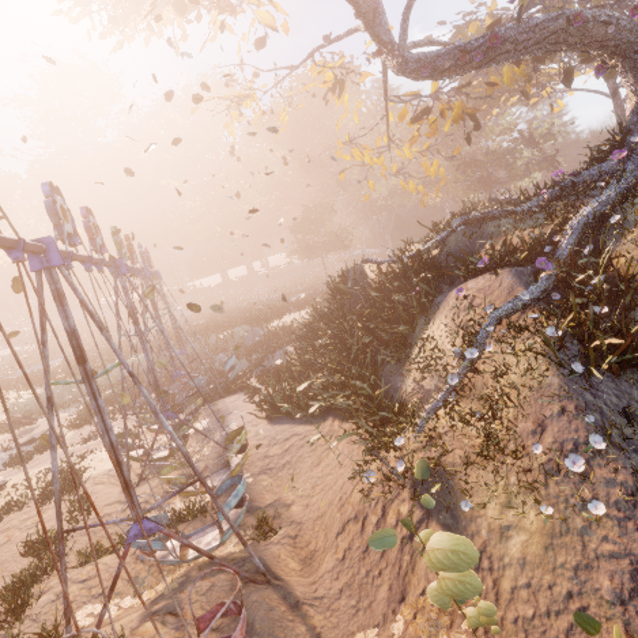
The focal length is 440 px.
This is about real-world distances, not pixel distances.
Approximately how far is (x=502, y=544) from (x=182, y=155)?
259 ft

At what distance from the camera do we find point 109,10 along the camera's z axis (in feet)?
88.1

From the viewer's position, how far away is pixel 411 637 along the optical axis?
6.32 meters

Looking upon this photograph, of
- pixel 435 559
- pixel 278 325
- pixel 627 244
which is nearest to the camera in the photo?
pixel 435 559

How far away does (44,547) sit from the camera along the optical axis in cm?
1055

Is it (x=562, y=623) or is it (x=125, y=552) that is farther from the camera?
(x=125, y=552)

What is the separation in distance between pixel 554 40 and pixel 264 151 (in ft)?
237

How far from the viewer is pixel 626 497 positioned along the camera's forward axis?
589cm

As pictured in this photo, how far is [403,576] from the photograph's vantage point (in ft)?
23.2

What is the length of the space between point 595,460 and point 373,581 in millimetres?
4124

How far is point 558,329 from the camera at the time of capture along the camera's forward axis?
26.2ft

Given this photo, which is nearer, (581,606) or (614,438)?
(581,606)

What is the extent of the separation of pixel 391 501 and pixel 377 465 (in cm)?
70

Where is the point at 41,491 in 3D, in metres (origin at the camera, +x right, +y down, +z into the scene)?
(-8.63, 5.39, 14.26)

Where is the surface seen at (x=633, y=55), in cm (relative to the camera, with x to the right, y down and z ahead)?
(916, -768, 1202)

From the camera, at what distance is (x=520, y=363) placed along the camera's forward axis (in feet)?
26.6

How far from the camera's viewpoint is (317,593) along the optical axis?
7.74 metres

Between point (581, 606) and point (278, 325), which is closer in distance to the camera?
point (581, 606)

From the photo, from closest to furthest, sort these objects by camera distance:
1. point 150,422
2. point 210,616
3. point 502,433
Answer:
point 210,616 < point 502,433 < point 150,422

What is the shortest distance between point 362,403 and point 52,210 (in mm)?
7888

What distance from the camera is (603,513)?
18.7 ft

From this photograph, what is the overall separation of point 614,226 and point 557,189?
3.72 metres

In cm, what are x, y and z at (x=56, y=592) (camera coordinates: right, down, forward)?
(-507, 531, 887)
